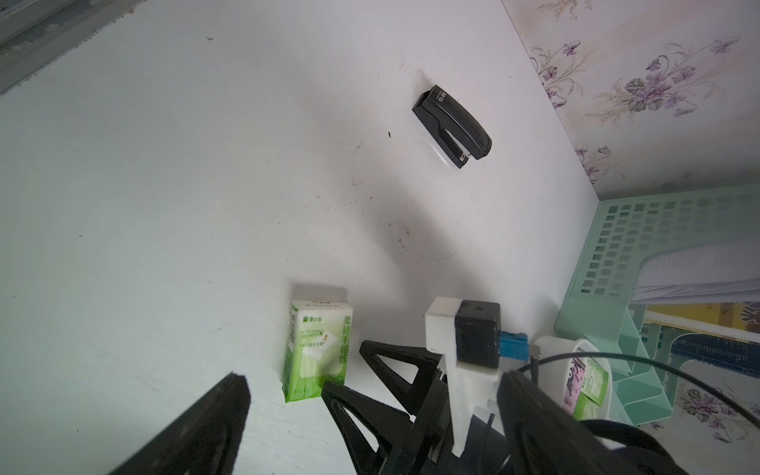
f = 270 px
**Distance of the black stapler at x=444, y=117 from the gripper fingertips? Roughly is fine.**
30 cm

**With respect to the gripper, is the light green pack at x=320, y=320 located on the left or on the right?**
left

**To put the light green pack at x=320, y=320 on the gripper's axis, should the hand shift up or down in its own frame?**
down

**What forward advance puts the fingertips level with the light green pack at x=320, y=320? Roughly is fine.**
11 cm

